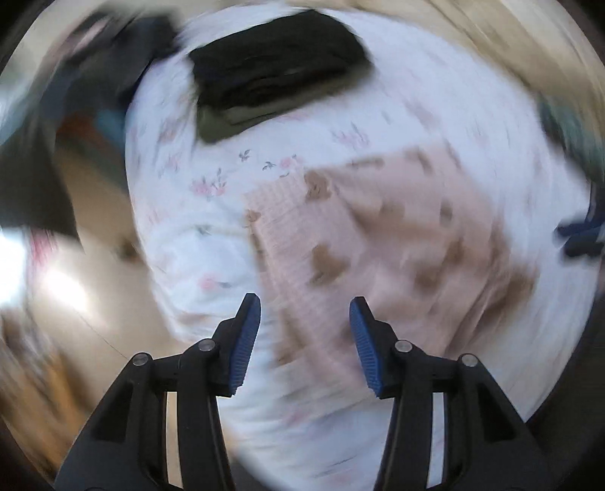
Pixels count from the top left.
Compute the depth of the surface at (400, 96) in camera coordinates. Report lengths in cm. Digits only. 32.7
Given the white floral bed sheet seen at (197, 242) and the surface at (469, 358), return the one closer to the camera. surface at (469, 358)
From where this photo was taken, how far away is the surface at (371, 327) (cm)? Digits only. 8.9
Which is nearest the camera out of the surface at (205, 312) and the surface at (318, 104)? surface at (205, 312)
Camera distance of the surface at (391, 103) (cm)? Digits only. 32.2
